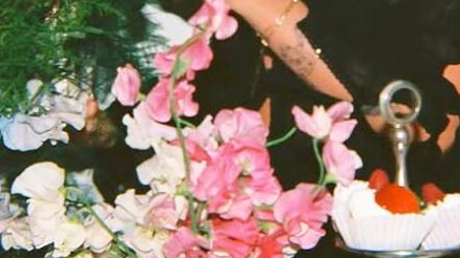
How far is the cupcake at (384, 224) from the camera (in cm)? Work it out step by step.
Edge pixels: (333, 199), (424, 240)
Actual size ≈ 9.7 cm
Apparent size = sqrt((424 - 333)^2 + (240 - 199)^2) = 100 px
Focal length ≈ 1190 px
Depth = focal length * actual size / apparent size = 1190 * 9.7 / 100 = 115.4 cm
